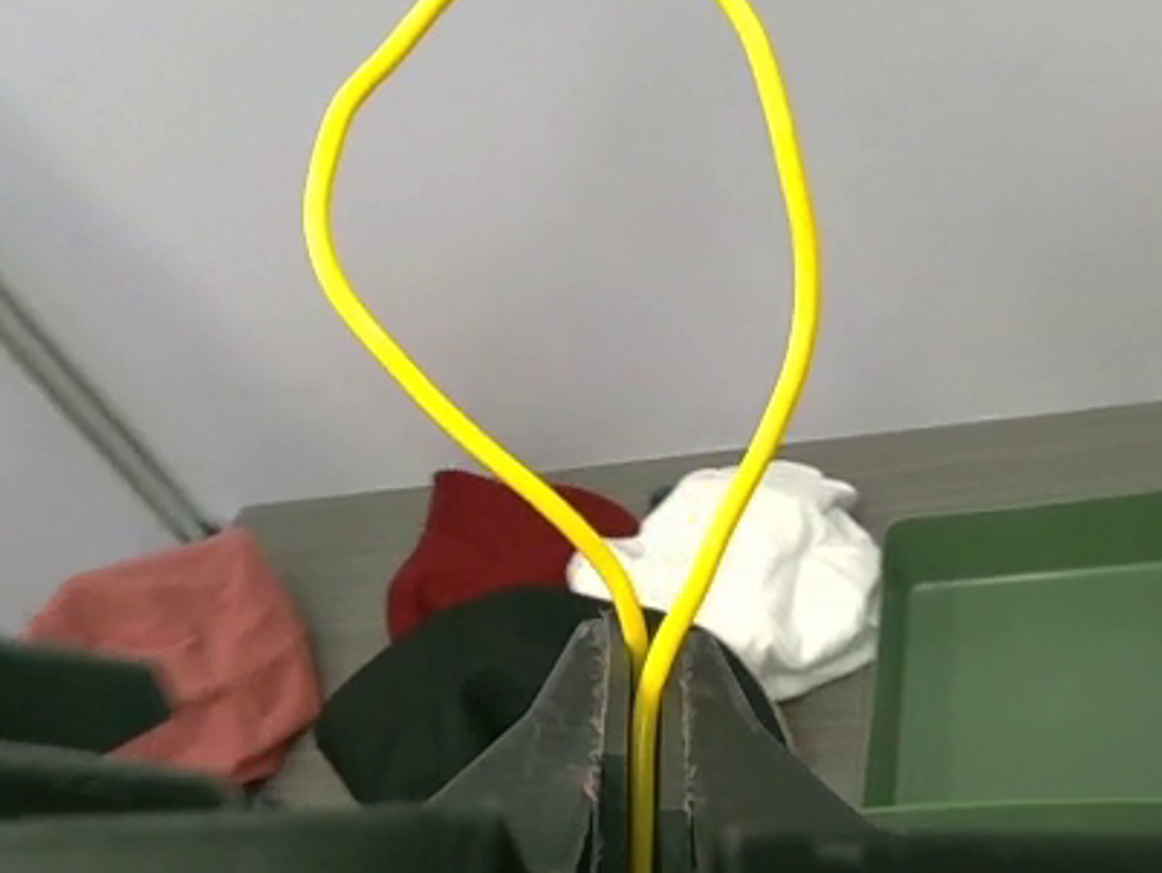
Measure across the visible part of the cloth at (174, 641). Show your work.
Physical size ≈ 17.7 cm
Opposite edges: (126, 562), (259, 779)
Size in the image = √((259 - 126)² + (779 - 562)²) = 255 px
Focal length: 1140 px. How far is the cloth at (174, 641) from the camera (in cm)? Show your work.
Depth = focal length × physical size / size in the image = 1140 × 17.7 / 255 = 79.1 cm
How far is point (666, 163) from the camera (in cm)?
67.9
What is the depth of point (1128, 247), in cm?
65.5
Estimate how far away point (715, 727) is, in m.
0.104
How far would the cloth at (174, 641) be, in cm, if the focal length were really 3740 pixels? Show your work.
Depth = focal length × physical size / size in the image = 3740 × 17.7 / 255 = 259.6 cm
